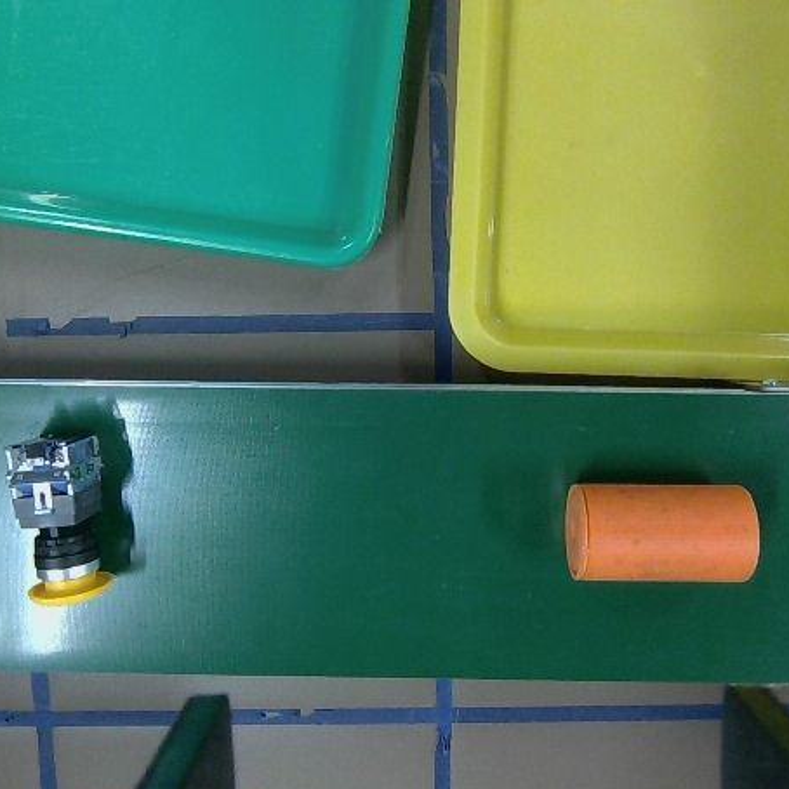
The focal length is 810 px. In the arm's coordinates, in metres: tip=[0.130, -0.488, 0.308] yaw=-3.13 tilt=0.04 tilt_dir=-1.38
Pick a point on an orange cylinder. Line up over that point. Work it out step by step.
Orange cylinder: at (629, 530)
Going straight down, the gripper lands at: (441, 499)
Error right in the image ≈ 0.086 m
Error up in the image ≈ -0.012 m
Image right, in the arm's axes = (cos(yaw), sin(yaw)) = (cos(-3.13), sin(-3.13)) = (-1.000, -0.012)
Image up, in the arm's axes = (-sin(yaw), cos(yaw)) = (0.012, -1.000)
Move = error right × image right + error up × image up = 0.086 × (-1.000, -0.012) + (-0.012) × (0.012, -1.000) = (-0.086, 0.011) m
Goal = tip + move = (0.130, -0.488) + (-0.086, 0.011) = (0.044, -0.477) m
Length of the move = √((-0.086)² + 0.011²) = 0.087 m
Lined up before moving (within 0.02 m)? 0.087 ≥ 0.02, so no
